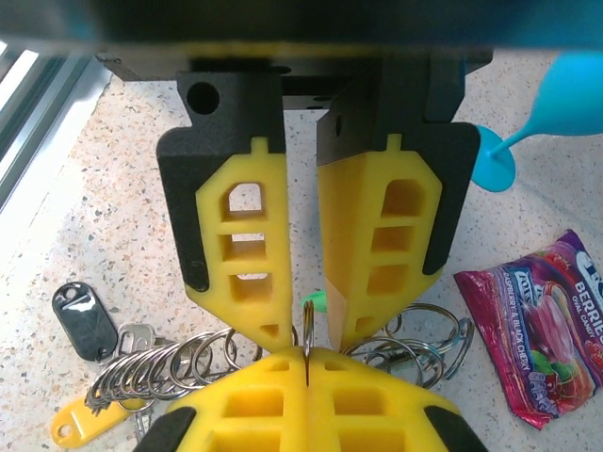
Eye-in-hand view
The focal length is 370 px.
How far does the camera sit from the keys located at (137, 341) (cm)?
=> 21.6
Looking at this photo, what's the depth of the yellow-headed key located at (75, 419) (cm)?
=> 19.3
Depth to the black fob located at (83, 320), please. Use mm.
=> 209
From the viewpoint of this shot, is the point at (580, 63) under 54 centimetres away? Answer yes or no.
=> yes
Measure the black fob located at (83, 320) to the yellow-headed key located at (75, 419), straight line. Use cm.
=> 5.1
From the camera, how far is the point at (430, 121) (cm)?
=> 7.8
